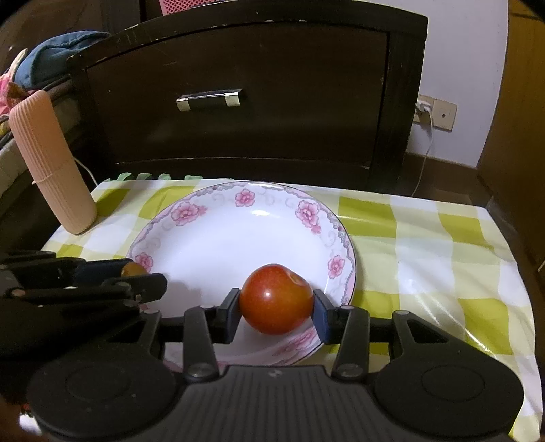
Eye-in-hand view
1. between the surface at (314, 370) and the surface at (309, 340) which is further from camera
the surface at (309, 340)
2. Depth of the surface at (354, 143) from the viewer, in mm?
about 324 millimetres
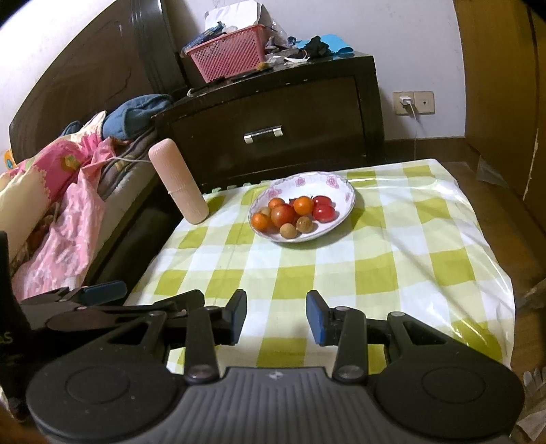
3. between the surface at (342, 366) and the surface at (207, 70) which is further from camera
the surface at (207, 70)
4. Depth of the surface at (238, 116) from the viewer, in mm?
about 539 millimetres
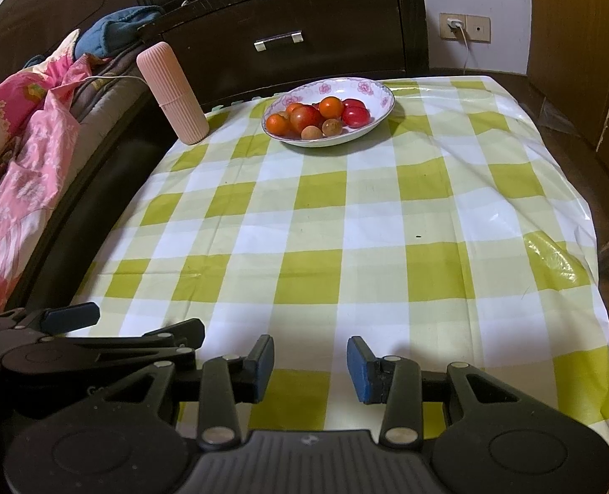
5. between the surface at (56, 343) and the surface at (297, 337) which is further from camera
the surface at (297, 337)
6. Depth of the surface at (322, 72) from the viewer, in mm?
about 555 millimetres
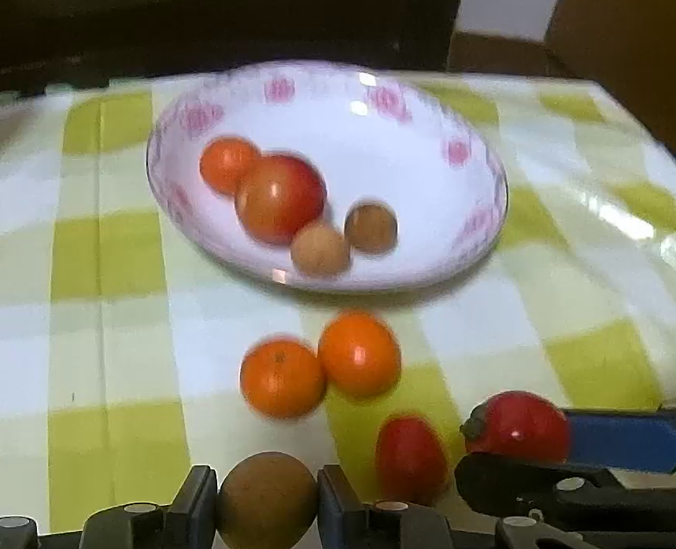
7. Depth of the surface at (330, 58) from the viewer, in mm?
about 496 millimetres
